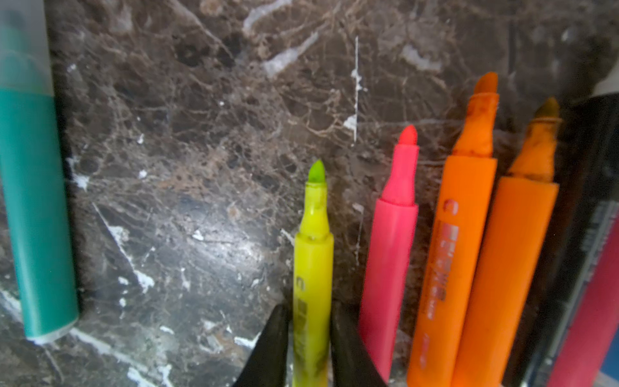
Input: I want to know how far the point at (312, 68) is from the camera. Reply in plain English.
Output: Its depth is about 8.2 cm.
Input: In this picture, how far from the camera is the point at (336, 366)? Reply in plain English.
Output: About 7.5 cm.
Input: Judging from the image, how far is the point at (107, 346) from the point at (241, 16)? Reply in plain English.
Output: Best guess: 15.4 cm.
